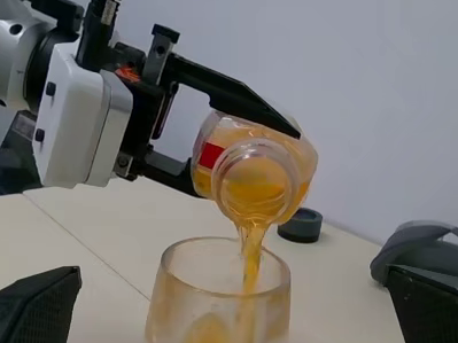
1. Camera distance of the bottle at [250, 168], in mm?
About 210 mm.
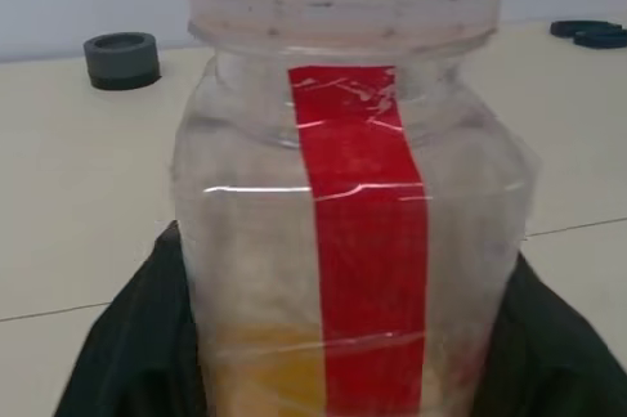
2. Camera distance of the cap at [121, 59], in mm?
About 424 mm.
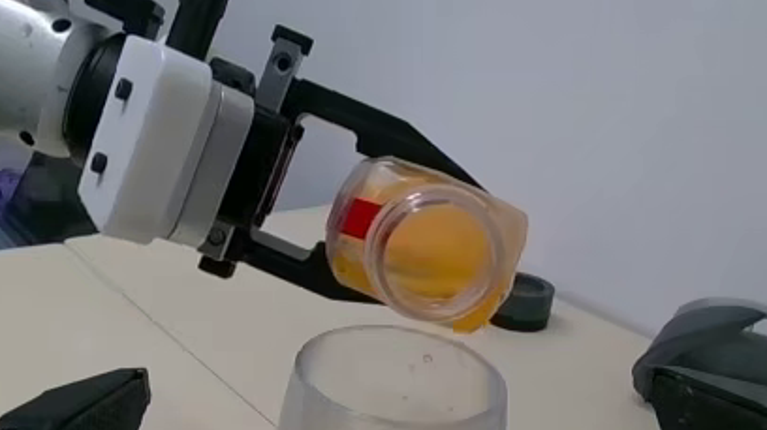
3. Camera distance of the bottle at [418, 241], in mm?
About 211 mm.
